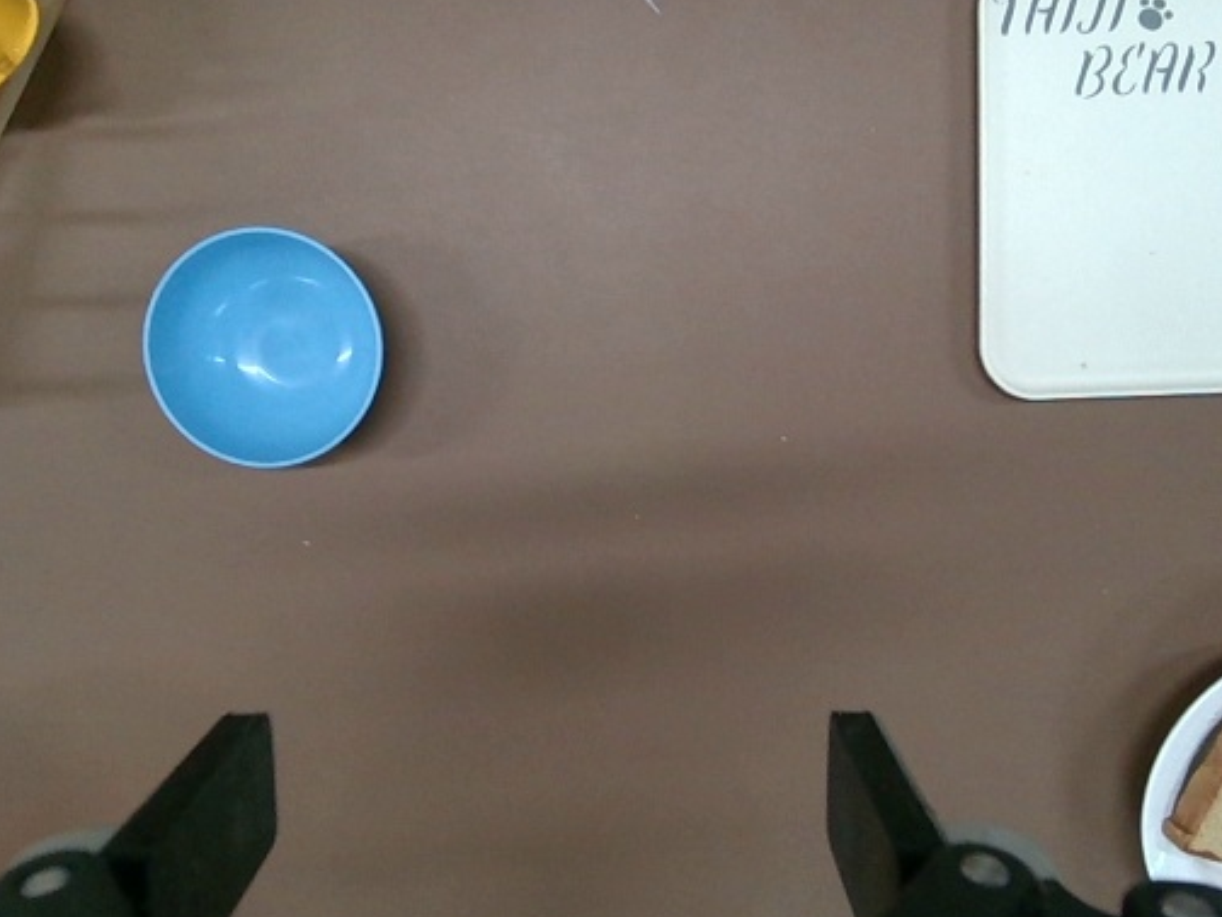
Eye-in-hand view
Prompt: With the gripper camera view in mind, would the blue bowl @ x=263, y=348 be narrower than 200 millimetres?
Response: Yes.

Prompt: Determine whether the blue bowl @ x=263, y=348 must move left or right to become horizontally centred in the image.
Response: right

